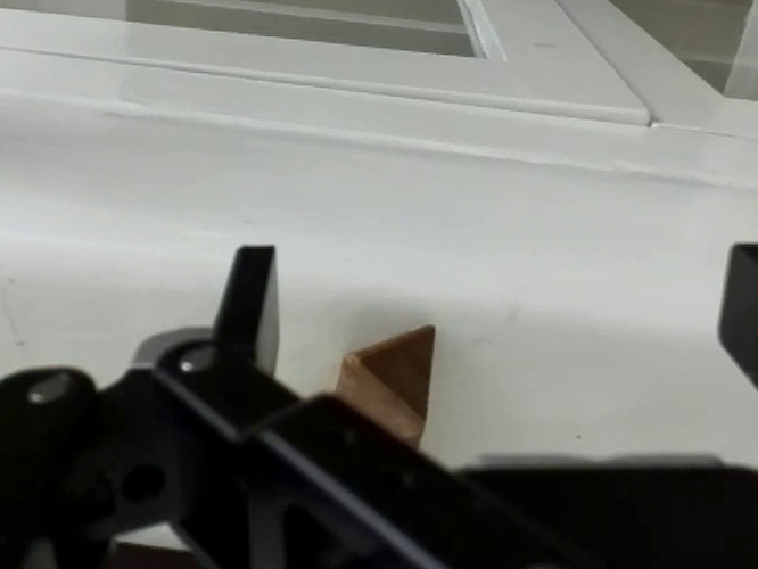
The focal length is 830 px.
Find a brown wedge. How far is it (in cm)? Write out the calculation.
Position in the image: (395, 377)
Endpoints: (337, 377), (429, 387)
Apparent size = √((429 - 337)² + (387 - 377)²) = 93 px
Physical size ≈ 2.2 cm
Distance from the camera = focal length × physical size / apparent size = 830 × 2.2 / 93 = 19.6 cm
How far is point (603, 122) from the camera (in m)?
0.34
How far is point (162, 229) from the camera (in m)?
0.21
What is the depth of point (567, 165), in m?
0.28
